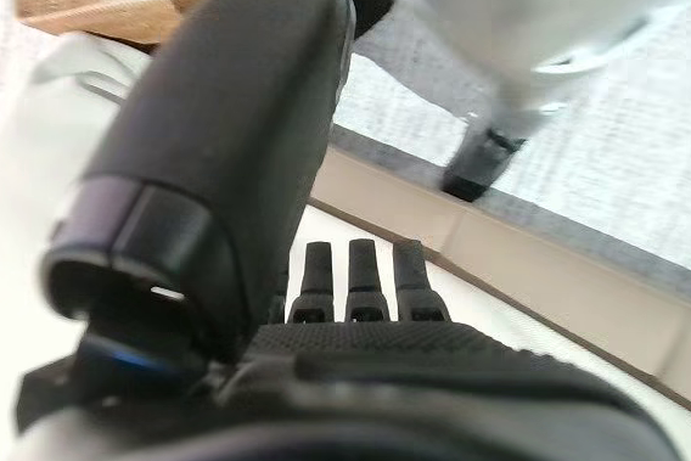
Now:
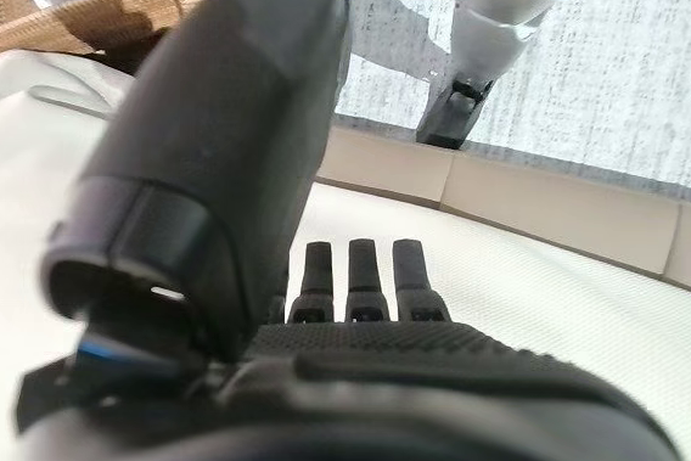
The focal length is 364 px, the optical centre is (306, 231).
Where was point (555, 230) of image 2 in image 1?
[550, 306]
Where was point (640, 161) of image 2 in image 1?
[674, 245]
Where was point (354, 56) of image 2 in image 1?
[398, 84]
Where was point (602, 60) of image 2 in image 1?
[655, 132]
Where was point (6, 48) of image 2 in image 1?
[73, 29]
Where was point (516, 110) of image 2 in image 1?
[550, 167]
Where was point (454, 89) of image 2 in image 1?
[489, 135]
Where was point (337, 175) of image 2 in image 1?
[346, 205]
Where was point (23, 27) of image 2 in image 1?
[89, 13]
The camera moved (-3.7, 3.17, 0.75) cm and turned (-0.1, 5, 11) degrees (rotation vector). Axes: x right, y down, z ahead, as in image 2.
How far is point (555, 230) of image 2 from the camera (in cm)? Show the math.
In image 1: (550, 306)
Lens distortion: small
With the camera's turn undone = (550, 306) rotated by (0.1, -5, -11) degrees = (516, 259)
Parallax in x = 516 - 555 = -39 px
Pixels from centre = 516 - 306 = 210 px
Depth = (focal length * move right - pixels from centre * move ahead) / parallax = (364 * (-3.7) - 210 * 0.75) / (-39) = (-1346.8 - 157.5) / (-39) = -1504.3 / (-39) = 38.6 cm
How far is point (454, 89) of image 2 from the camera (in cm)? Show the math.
In image 1: (489, 135)
Lens distortion: small
With the camera's turn undone = (489, 135) rotated by (0.1, -5, -11) degrees = (430, 109)
Parallax in x = 430 - 454 = -24 px
Pixels from centre = 430 - 306 = 124 px
Depth = (focal length * move right - pixels from centre * move ahead) / parallax = (364 * (-3.7) - 124 * 0.75) / (-24) = (-1346.8 - 93) / (-24) = -1439.8 / (-24) = 60.0 cm
